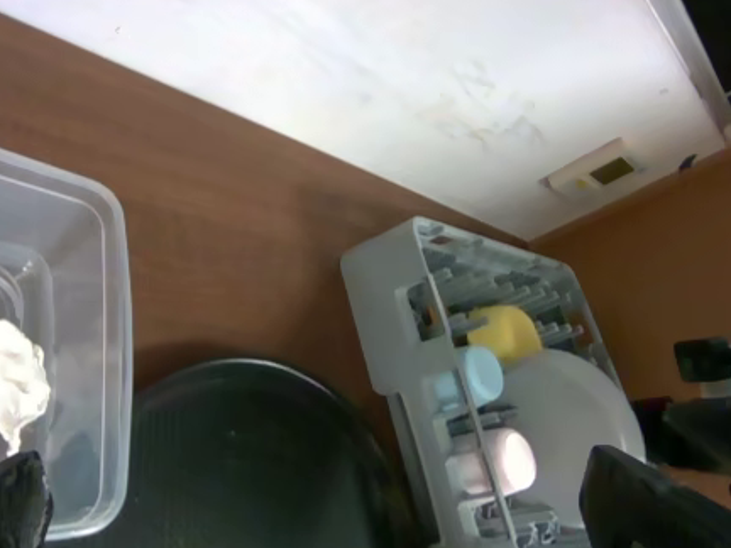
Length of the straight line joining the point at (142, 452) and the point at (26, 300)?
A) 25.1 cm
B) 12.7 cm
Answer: B
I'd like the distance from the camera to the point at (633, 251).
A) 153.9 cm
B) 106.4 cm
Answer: B
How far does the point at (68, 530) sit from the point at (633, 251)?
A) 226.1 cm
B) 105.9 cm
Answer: B
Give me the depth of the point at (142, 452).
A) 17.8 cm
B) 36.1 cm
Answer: B
